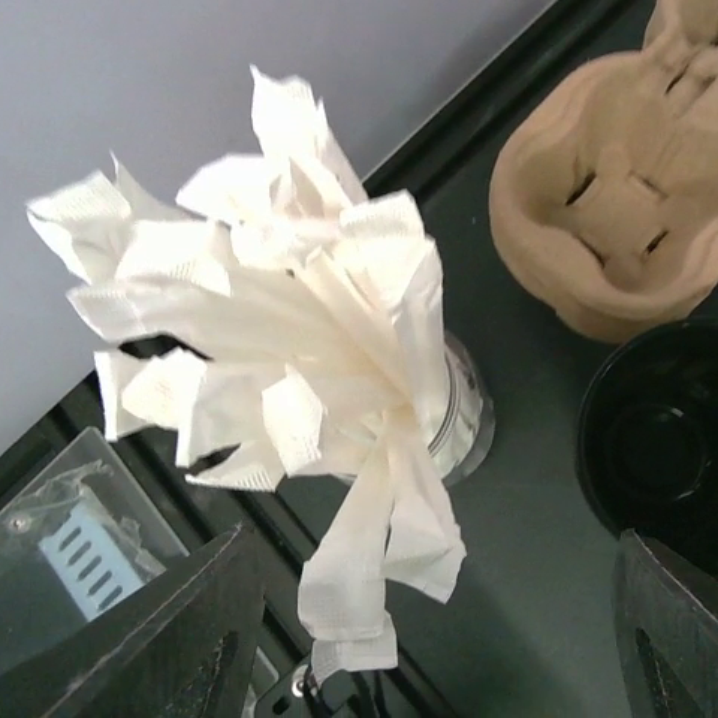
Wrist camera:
Should a stitched panorama frame go on the left or right edge to reveal more space on the brown cup carrier's side of the gripper? -> Right.
Seen from the camera, would moving rightward make the gripper's sideways miss of the takeout coffee cup worse? -> No.
Measuring distance in pixels from the image's bottom edge, which of the brown cup carrier or the takeout coffee cup is farther? -> The brown cup carrier.
Is less or more of the takeout coffee cup found on the photo's right half than on its left half? -> More.
If the brown cup carrier is the target, is a leftward correction in the camera view the wrong move? -> Yes.
